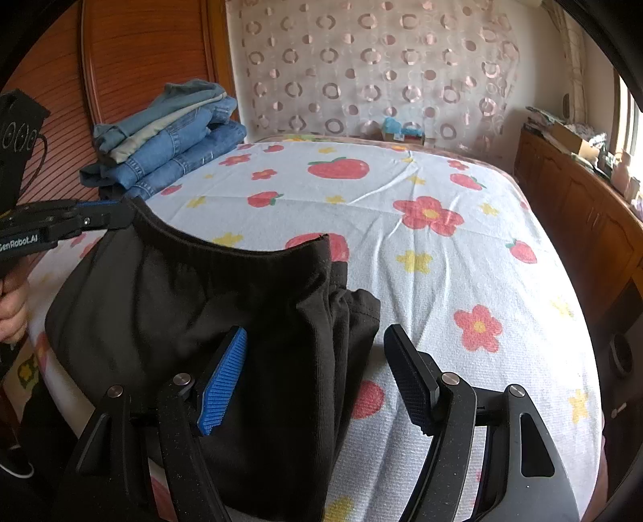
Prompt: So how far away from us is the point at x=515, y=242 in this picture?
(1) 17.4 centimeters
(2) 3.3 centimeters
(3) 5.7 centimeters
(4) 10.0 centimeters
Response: 1

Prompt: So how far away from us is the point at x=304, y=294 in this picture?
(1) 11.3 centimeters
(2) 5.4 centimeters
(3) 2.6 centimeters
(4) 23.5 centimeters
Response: 1

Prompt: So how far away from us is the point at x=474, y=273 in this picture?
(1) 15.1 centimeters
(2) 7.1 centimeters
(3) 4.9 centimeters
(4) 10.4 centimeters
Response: 1

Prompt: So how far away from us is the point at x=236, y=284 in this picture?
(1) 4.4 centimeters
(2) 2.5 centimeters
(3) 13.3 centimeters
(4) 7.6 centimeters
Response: 3

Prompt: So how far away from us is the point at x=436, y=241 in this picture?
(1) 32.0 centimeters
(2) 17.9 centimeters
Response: 2

